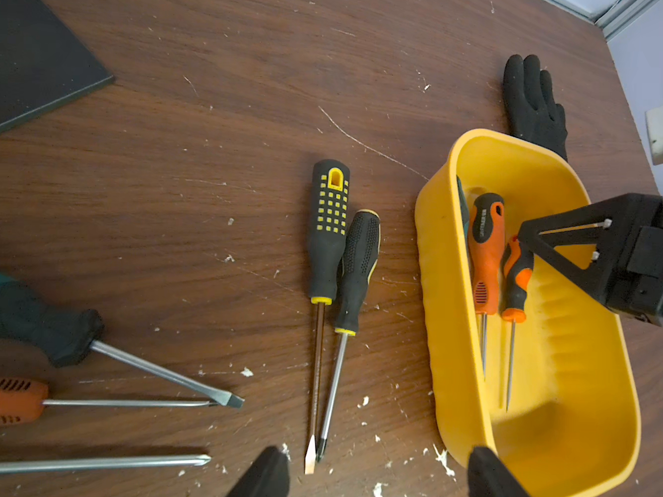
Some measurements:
Picture a shutter sliding up over the image from the bottom. Which gets covered first: the black glove at pixel [537, 117] or the orange-and-black screwdriver at pixel [487, 222]?
Answer: the orange-and-black screwdriver
If you pull the black glove at pixel [537, 117] toward the centre of the photo, on which side of it are you, left or right?
Answer: left
A horizontal line sweeps down the photo from the top edge. Which of the black glove at pixel [537, 117] or the orange-and-black screwdriver at pixel [487, 222] does it touch first?
Answer: the black glove
If the gripper visits the black glove at pixel [537, 117] and then comes home, is the homeward part of the trip rightward as seen from the wrist camera?
Answer: no
Which half of the photo, left or right, would you crop off to keep the part of the yellow storage box at pixel [566, 435]?
Answer: left
